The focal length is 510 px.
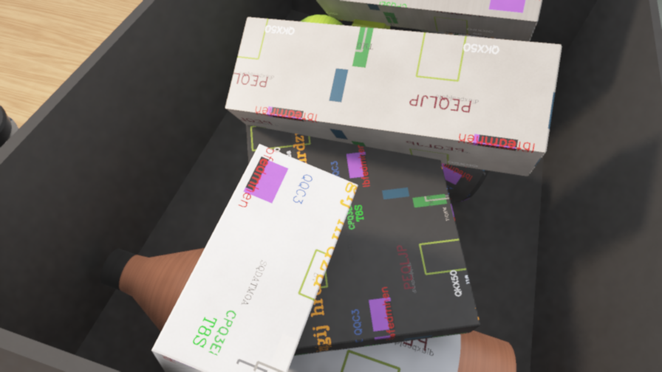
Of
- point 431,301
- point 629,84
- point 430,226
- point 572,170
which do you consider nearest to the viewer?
point 431,301

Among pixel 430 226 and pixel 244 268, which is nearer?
pixel 244 268

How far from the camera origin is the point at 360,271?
1.108 ft

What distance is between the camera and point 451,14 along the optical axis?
44.6 centimetres

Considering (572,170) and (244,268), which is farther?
(572,170)

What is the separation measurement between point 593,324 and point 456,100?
20.6 centimetres

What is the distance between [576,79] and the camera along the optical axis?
1.977 feet

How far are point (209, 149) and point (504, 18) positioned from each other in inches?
13.32

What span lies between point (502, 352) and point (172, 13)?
1.198ft

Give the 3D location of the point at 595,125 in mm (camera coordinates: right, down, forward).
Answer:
(258, -59, 499)

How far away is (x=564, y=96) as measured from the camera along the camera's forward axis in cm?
62.8

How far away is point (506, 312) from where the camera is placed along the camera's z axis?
50.4cm

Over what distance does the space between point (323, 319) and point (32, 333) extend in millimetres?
212

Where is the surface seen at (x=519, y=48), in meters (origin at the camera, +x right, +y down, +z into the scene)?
(0.116, -0.085, 0.314)

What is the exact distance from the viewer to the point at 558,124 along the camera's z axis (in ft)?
2.03

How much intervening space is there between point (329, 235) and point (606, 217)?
0.886 feet

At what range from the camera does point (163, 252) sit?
501 mm

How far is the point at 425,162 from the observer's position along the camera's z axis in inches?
14.59

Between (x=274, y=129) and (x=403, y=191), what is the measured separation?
106 mm

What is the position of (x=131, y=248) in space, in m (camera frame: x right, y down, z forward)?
(-0.186, 0.058, 0.480)

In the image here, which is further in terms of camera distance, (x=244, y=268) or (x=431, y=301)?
(x=431, y=301)

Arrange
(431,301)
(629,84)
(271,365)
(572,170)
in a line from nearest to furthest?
(271,365)
(431,301)
(629,84)
(572,170)

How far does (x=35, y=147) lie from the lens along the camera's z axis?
30.7cm
